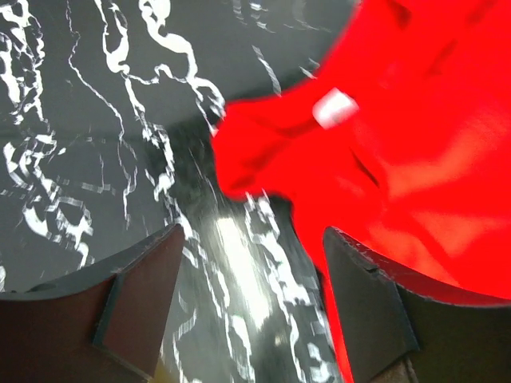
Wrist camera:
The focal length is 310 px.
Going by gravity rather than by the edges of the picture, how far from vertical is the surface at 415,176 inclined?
Approx. 74 deg.
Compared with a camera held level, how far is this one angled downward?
Approx. 81 deg.
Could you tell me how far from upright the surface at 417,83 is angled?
Approx. 72 deg.
